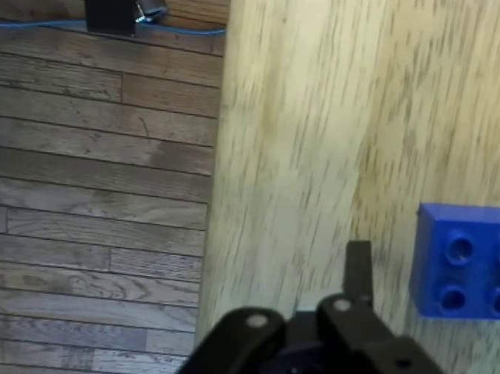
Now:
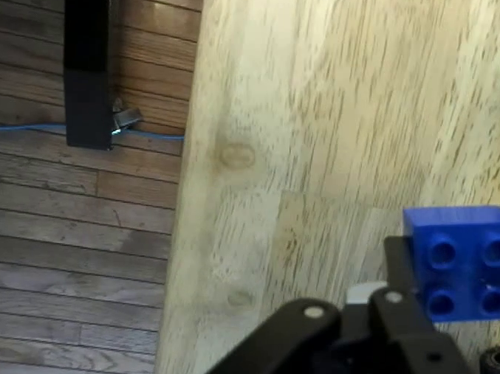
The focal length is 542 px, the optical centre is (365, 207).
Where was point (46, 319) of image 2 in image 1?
[72, 243]
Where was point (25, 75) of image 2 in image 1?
out of view
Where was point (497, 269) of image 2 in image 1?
moved
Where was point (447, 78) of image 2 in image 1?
out of view
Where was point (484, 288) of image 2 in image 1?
moved
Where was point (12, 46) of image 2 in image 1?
out of view
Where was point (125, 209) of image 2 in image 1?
[153, 118]
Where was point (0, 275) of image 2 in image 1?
[22, 194]
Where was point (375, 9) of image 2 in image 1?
out of view
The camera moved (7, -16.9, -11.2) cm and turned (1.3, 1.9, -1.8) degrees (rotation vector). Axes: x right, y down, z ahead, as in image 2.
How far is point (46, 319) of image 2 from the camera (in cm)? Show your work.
Same point in image 1: (72, 243)
Lens distortion: small
With the camera's turn undone = (72, 243) rotated by (-1.3, -1.9, 1.8) degrees = (47, 246)
Shift in y = 246 - 319 = -73 px
Pixels from centre = 246 - 207 = 39 px
Depth = (focal length * move down - pixels from centre * move ahead) / shift = (542 * (-16.9) - 39 * (-11.2)) / (-73) = (-9159.8 - (-436.8)) / (-73) = -8723 / (-73) = 119.5 cm
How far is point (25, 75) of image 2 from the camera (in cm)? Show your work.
Same point in image 1: out of view, so can't triangulate
Depth: about 105.2 cm
